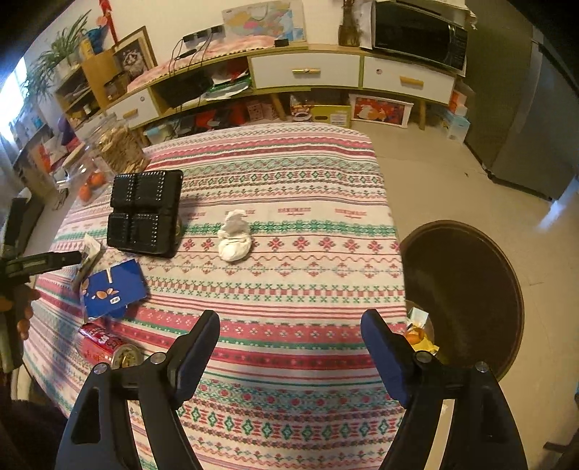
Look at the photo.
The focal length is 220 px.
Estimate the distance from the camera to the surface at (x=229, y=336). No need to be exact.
20 cm
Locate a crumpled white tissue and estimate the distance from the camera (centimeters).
(x=234, y=237), 23 cm
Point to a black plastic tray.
(x=147, y=213)
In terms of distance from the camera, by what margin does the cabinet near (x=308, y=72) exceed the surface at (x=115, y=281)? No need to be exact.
51 cm
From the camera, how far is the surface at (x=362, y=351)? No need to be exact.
19 cm
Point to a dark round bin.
(x=463, y=297)
